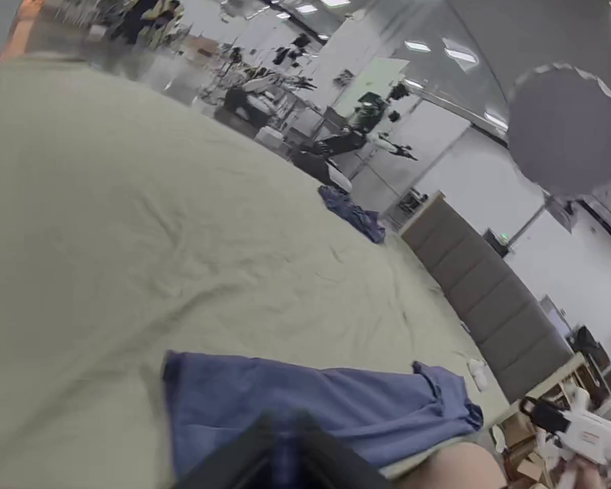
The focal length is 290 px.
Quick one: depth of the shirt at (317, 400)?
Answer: 11.1 inches.
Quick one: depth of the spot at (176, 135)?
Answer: 24.8 inches.
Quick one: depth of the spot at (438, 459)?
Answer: 12.4 inches.
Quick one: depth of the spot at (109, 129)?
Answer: 17.5 inches.
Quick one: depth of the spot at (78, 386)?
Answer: 5.7 inches.
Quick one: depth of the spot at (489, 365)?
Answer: 42.3 inches.
